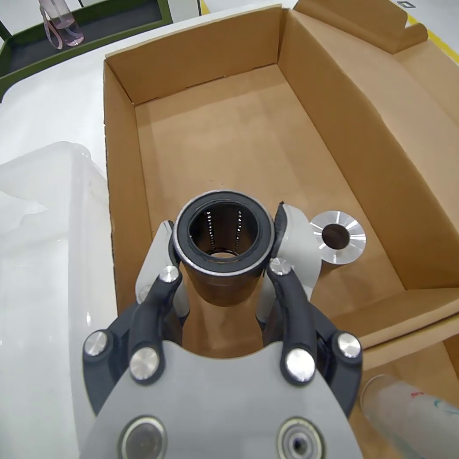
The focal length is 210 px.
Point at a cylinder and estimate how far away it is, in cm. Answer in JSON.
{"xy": [340, 236], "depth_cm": 14.3}
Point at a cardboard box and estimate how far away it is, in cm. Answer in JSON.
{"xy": [320, 105], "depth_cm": 21.2}
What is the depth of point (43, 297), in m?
0.200
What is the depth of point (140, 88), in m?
0.256
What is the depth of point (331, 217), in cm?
14.4
